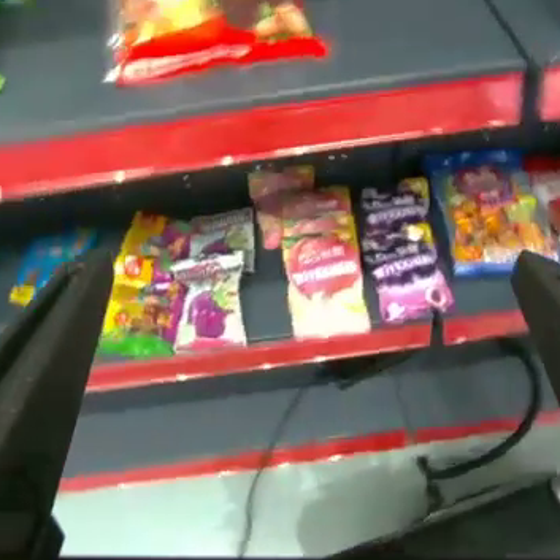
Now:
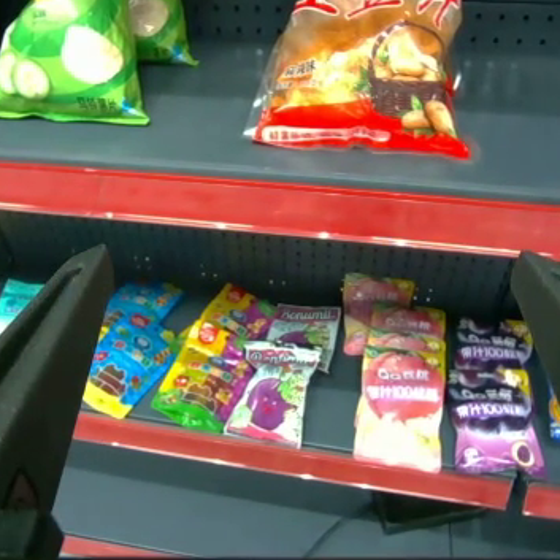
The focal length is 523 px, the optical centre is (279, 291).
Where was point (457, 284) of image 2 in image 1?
[353, 157]
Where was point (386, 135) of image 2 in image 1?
[244, 48]
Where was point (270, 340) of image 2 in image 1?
[193, 256]
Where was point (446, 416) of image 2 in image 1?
[366, 281]
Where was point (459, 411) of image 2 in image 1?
[376, 274]
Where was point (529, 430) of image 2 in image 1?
[437, 274]
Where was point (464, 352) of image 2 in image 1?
[371, 220]
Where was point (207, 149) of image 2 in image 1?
[74, 103]
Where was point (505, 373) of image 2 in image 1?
[409, 229]
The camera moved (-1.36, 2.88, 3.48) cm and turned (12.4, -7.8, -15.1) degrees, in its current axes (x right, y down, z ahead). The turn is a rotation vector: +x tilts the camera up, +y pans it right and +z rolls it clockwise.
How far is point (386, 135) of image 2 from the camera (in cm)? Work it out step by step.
Match in image 1: (244, 48)
Lens distortion: small
Without the rotation = (244, 48) rotated by (-12.4, 7.8, 15.1) degrees = (361, 181)
Shift in y = 181 − 135 = 46 px
Pixels from centre = 181 − 291 = -110 px
Depth = (focal length × move down − pixels from centre × move ahead) ÷ shift = (523 × 2.88 − (-110) × 3.48) ÷ 46 = (1506.24 − (-382.8)) ÷ 46 = 1889.04 ÷ 46 = 41.1 cm
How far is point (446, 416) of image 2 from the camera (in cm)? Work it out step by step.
Match in image 1: (366, 281)
Lens distortion: small
Without the rotation = (366, 281) rotated by (-12.4, 7.8, 15.1) degrees = (428, 430)
Shift in x = 428 − 446 = -18 px
Pixels from centre = 428 − 279 = 149 px
Depth = (focal length × move right − pixels from centre × move ahead) ÷ shift = (523 × (-1.36) − 149 × 3.48) ÷ (-18) = (-711.28 − 518.52) ÷ (-18) = -1229.8 ÷ (-18) = 68.3 cm
